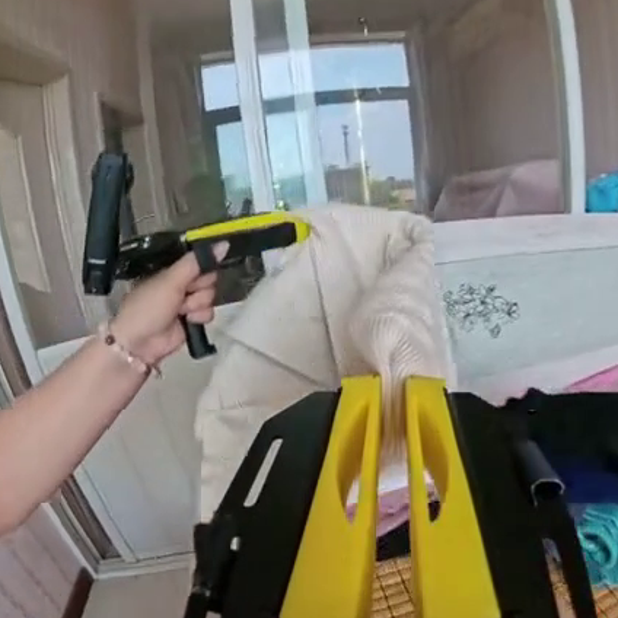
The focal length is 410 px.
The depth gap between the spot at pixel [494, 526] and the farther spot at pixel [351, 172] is 1.18 meters.
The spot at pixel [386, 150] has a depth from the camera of 1.24 meters.
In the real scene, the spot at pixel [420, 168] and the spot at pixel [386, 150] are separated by 0.12 meters, point to point.
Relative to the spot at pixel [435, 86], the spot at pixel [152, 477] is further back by 0.20 meters.
